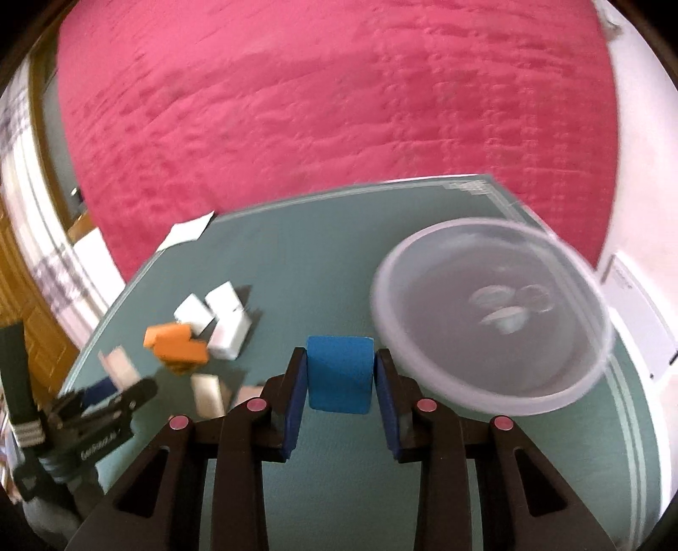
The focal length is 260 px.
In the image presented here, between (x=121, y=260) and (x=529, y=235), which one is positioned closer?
(x=529, y=235)

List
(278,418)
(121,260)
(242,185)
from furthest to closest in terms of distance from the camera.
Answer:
1. (121,260)
2. (242,185)
3. (278,418)

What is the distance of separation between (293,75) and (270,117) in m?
0.102

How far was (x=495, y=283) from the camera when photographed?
230 millimetres

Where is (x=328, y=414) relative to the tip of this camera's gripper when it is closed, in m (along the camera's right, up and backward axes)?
(-0.009, -0.057, -0.047)

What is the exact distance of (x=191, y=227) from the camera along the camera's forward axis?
1.777ft

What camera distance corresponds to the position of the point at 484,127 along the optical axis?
404 mm

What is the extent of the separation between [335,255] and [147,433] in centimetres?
30.5

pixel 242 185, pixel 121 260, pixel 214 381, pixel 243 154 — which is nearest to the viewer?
pixel 214 381

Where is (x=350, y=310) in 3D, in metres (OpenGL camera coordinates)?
(0.010, -0.023, -0.252)

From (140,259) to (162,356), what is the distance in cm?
69.3

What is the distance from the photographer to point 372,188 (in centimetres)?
48.2

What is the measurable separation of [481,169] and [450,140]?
9.5 cm

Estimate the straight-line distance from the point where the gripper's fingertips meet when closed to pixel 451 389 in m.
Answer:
0.068

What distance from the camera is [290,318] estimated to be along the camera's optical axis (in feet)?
0.856

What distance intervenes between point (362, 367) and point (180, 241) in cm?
56.5

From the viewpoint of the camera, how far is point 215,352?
0.230 m

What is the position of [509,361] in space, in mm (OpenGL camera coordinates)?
(134, -59, -169)

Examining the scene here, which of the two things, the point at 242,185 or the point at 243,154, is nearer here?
the point at 243,154

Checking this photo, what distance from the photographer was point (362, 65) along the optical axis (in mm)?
358

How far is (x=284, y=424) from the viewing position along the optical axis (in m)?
0.070

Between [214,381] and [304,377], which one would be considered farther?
[214,381]

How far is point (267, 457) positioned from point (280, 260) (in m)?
0.305

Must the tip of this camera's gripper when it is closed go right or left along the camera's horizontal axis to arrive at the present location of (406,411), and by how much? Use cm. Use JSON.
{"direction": "right", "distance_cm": 2.0}

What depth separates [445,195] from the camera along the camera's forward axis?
40.6 centimetres

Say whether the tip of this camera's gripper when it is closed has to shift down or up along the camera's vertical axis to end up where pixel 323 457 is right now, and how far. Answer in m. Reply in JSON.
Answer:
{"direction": "down", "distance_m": 0.080}

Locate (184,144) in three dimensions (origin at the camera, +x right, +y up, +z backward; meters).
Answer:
(-0.366, 0.336, -0.468)
